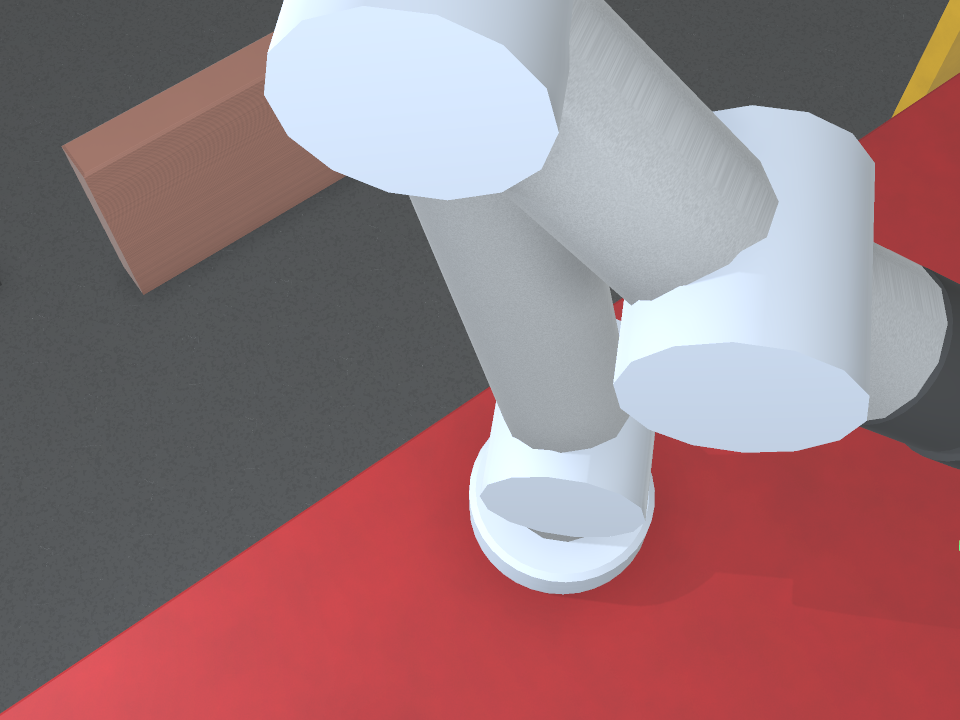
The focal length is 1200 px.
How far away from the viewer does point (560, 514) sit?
64.6 centimetres

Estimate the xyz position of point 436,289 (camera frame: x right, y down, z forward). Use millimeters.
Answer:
(-70, -113, 1924)

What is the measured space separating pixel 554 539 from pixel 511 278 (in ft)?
1.00

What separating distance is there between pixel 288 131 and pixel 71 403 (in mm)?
1573

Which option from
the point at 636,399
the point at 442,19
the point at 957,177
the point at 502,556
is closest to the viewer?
the point at 442,19

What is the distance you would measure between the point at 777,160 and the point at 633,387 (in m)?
0.09

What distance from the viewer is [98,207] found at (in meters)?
1.70

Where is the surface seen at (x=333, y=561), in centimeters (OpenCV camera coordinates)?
(-9.3, 12.8, 76.2)

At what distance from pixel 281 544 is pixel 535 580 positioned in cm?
16.5

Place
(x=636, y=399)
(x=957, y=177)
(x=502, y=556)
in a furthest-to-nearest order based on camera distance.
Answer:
(x=957, y=177) → (x=502, y=556) → (x=636, y=399)

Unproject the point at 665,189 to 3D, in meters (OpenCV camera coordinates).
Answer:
(0.059, -0.054, 0.383)

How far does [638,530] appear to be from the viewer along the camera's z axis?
735 millimetres

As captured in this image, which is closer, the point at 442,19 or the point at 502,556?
the point at 442,19

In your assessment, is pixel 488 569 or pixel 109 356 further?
pixel 109 356

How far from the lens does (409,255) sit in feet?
6.41

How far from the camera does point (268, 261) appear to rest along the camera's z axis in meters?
1.95

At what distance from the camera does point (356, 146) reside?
14.74 inches

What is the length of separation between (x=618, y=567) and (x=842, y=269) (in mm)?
368

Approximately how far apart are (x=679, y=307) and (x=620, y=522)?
0.26 meters

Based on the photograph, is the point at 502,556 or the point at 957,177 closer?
the point at 502,556

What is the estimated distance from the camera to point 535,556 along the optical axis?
728 mm

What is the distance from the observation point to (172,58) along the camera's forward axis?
6.993ft

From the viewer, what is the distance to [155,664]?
73.4 centimetres
